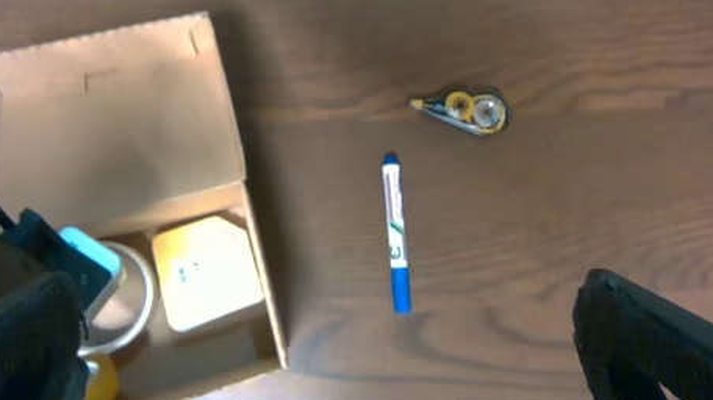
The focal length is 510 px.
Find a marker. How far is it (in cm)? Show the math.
Location: (393, 167)
Opposite edges: (389, 153), (403, 312)
Apparent span = sqrt((403 - 389)**2 + (312 - 153)**2) = 160 px
Real span ~ 14.4 cm
Depth = focal length * real span / apparent span = 510 * 14.4 / 160 = 45.9 cm
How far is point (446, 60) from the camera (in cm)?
52.3
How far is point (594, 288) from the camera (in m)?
0.089
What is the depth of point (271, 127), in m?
0.490
